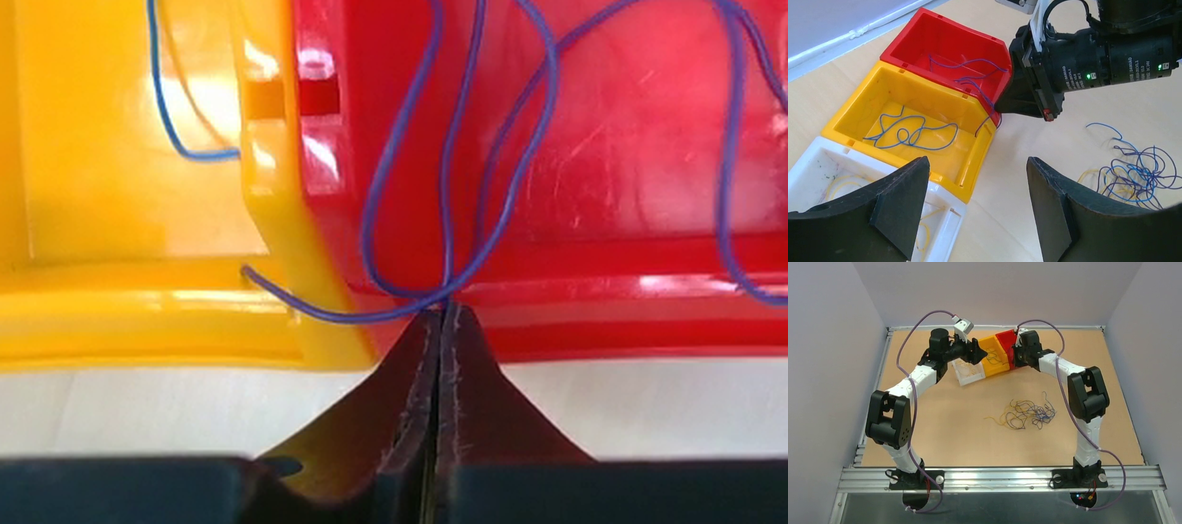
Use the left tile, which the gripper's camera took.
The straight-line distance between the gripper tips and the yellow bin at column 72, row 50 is 0.143 metres.
